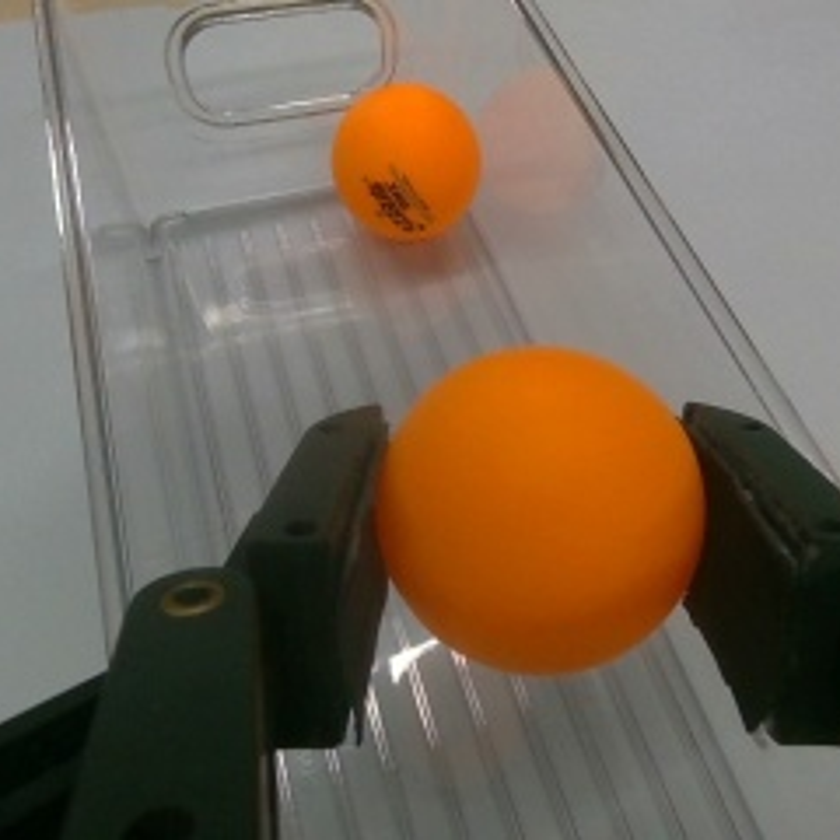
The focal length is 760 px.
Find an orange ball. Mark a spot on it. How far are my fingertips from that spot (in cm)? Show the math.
Where the fingertips would meet: at (523, 470), depth ≈ 11.4 cm
Orange ball: at (404, 162), depth ≈ 18.7 cm
Ahead = object depth - fingertip depth = 18.7 - 11.4 = 7.3 cm
Right of the fingertips ≈ -2.3 cm
Down from the fingertips ≈ -7.1 cm
Straight-line distance = √(ahead² + right² + down²) = √(7.3² + (-2.3)² + (-7.1)²) = 10.4 cm
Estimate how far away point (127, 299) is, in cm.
20.3
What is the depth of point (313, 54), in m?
0.256
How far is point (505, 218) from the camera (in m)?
0.228
